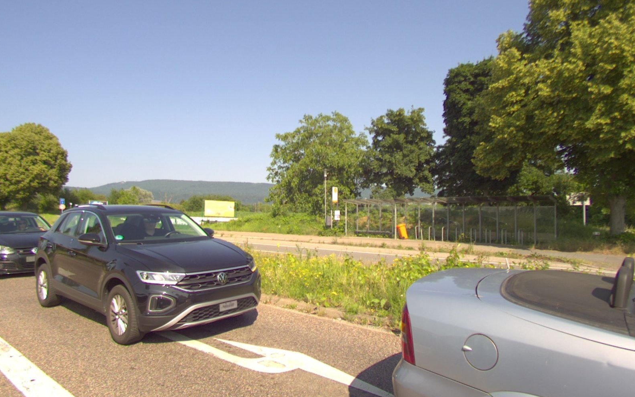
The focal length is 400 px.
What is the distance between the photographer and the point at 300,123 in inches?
1448

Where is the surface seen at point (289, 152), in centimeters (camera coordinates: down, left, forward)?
(-449, 285, 4050)

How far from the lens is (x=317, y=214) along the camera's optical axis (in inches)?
1333

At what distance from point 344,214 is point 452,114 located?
11345 mm

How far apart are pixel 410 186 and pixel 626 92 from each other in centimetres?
1865

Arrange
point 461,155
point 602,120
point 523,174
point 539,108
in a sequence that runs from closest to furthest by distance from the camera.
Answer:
point 602,120 < point 539,108 < point 461,155 < point 523,174

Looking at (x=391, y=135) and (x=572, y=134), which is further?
(x=391, y=135)

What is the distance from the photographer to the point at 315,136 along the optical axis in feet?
117

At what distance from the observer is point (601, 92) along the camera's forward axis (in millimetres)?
15449

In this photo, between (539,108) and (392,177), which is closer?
(539,108)

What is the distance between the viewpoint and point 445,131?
108 ft

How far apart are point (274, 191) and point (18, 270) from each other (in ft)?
91.9

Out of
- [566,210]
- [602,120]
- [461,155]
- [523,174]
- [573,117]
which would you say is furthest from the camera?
[566,210]

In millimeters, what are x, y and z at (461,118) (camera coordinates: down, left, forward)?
(-5556, -10329, 29334)

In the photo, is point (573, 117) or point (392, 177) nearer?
point (573, 117)

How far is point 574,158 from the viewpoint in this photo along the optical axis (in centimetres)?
2192

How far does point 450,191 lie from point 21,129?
2836 inches

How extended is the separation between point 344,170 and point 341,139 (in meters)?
2.59

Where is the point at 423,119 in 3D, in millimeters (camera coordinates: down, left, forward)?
(-6427, -8853, 34012)

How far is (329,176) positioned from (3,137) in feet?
204

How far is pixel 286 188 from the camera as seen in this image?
35.5 meters

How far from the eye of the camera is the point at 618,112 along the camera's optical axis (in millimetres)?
15225

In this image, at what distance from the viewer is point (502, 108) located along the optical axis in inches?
866
